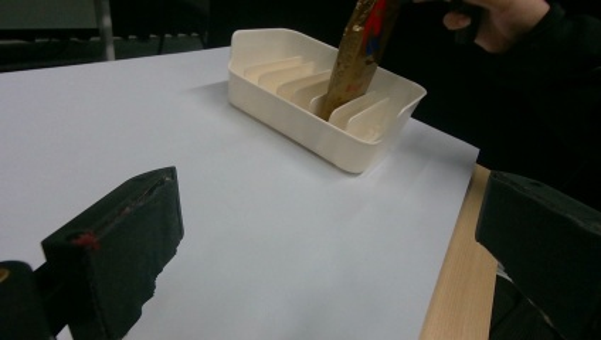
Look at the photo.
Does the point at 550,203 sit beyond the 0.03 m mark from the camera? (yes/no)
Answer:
Yes
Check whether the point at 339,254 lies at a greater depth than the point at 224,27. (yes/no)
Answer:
No
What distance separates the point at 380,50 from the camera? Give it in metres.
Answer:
Estimated at 0.355 m.
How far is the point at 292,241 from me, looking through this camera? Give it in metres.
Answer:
Roughly 0.259 m.
